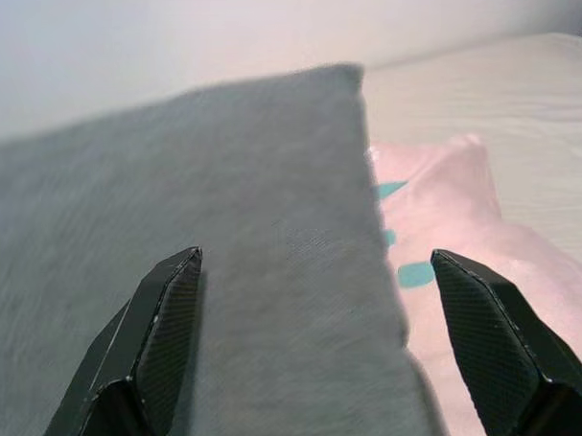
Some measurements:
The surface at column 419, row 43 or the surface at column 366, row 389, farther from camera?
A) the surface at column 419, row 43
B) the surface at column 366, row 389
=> A
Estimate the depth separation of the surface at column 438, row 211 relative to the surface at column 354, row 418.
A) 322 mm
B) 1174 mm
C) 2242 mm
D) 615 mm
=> A
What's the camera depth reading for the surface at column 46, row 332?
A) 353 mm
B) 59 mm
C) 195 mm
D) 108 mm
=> D
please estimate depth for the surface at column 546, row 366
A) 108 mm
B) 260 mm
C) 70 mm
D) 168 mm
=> C
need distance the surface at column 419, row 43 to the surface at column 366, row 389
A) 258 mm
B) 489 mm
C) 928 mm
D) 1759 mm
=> C
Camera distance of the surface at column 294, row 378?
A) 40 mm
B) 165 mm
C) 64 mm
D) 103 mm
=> D
